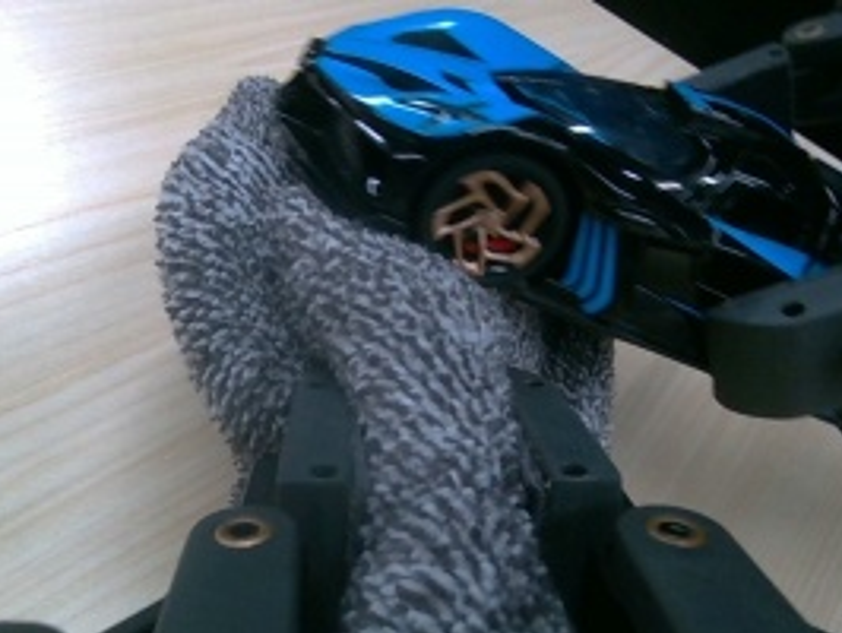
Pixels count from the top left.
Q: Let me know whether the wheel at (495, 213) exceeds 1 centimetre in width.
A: yes
